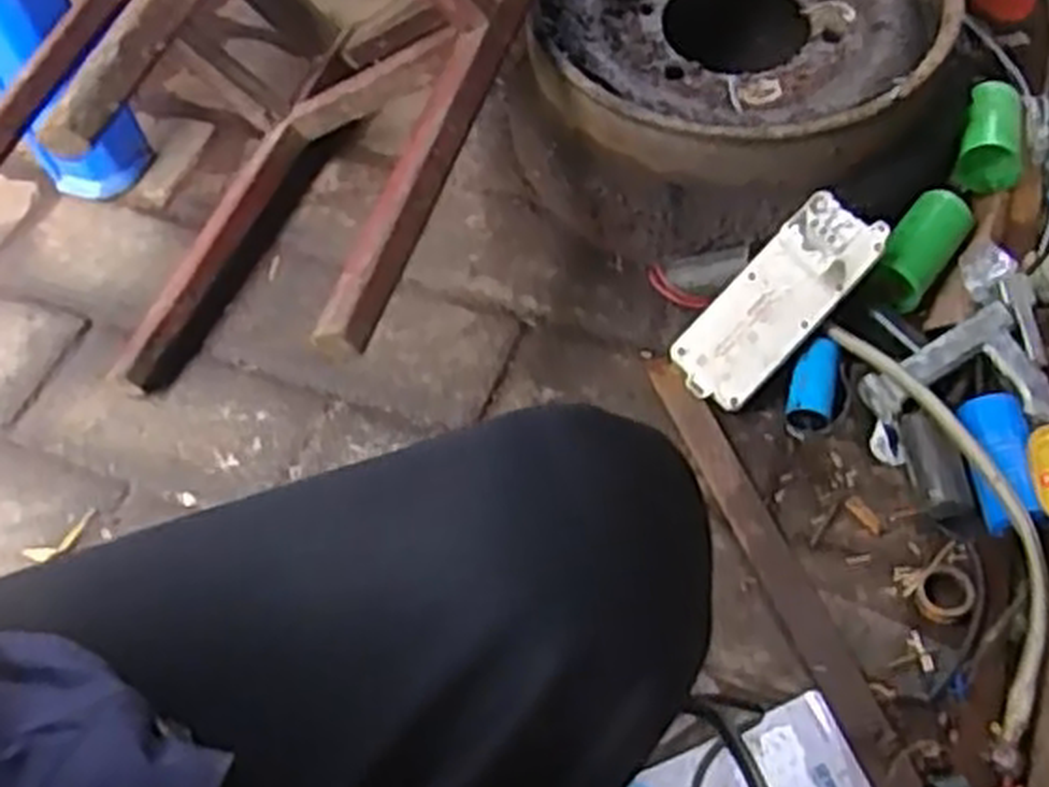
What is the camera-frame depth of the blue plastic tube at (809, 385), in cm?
87.9
